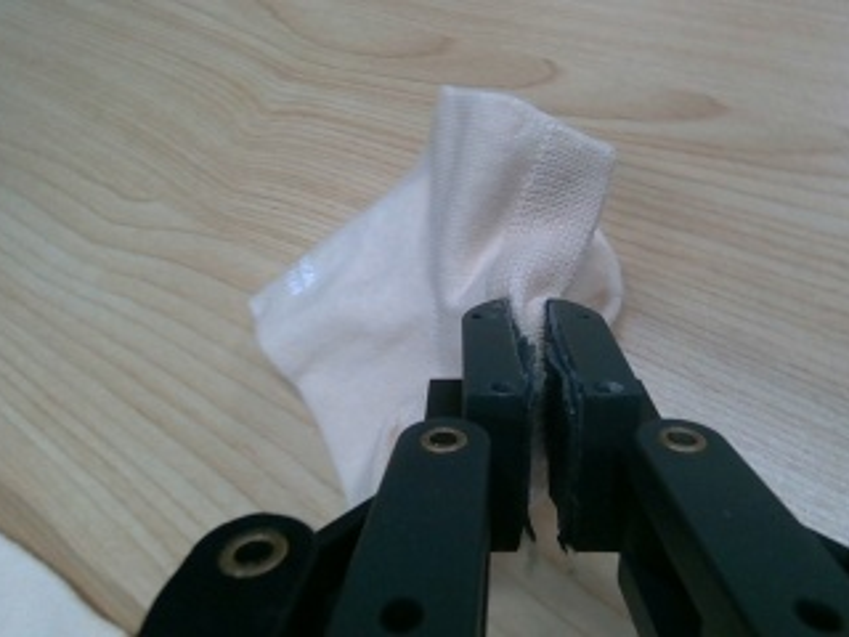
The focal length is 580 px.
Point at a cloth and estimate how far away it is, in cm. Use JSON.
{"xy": [481, 232], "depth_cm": 12.4}
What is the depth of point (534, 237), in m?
0.12
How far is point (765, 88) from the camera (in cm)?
15.5
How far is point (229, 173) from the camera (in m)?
0.19
